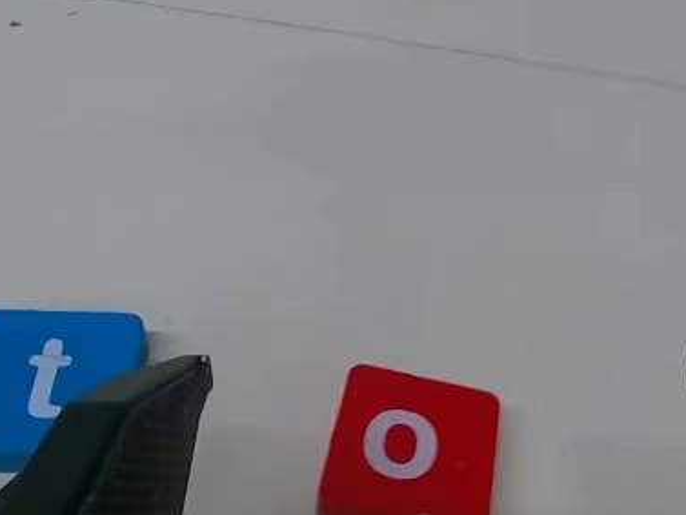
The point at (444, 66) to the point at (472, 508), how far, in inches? 5.7 inches
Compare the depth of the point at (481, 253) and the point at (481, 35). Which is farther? the point at (481, 35)
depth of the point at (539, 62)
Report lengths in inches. 9.2 inches
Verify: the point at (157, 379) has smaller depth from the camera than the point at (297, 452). yes
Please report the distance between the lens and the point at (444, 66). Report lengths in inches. 8.9 inches
